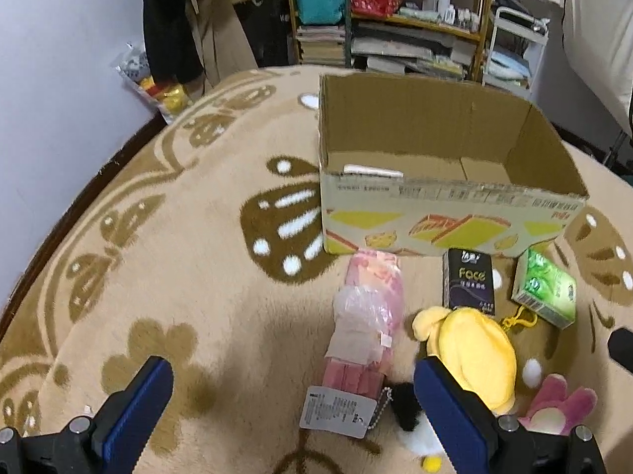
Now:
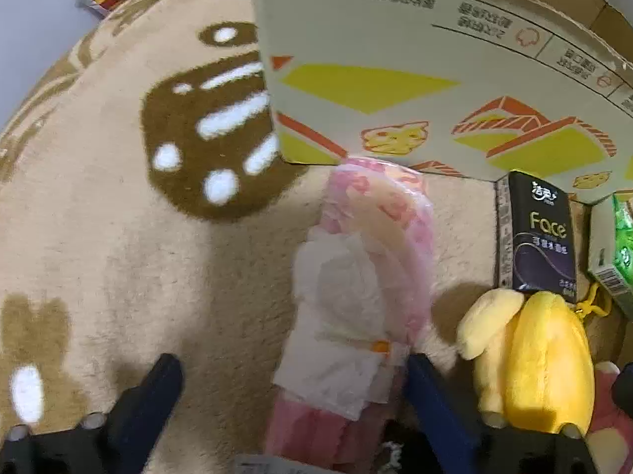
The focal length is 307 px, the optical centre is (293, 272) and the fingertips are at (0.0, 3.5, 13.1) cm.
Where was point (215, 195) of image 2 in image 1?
[289, 269]
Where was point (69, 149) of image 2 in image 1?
[183, 231]
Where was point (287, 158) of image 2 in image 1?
[328, 251]
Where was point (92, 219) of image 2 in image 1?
[209, 277]
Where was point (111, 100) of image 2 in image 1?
[211, 203]
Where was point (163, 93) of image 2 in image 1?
[253, 206]
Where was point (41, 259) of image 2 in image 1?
[168, 298]
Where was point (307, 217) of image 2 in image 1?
[339, 279]
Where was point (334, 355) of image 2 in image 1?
[355, 339]
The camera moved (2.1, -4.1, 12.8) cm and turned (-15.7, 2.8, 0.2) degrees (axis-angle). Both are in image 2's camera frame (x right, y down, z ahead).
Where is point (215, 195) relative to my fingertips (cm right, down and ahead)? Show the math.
In image 1: (289, 269)
Lens distortion: too large to triangulate
Estimated depth ≈ 14.3 cm
Right of the camera ≈ -3.8 cm
Down from the camera ≈ -3.8 cm
Offset = (right, down, depth) − fingertips = (-3.8, -3.8, 14.3) − (0.0, 3.5, 13.1) = (-3.8, -7.3, 1.2) cm
Between the fingers? no
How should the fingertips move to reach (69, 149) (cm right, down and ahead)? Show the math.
In image 1: (183, 231)
Lens distortion: too large to triangulate
Estimated depth ≈ 15.3 cm
Right of the camera ≈ -15.1 cm
Down from the camera ≈ -8.3 cm
Offset = (right, down, depth) − fingertips = (-15.1, -8.3, 15.3) − (0.0, 3.5, 13.1) = (-15.1, -11.8, 2.2) cm
Between the fingers? no
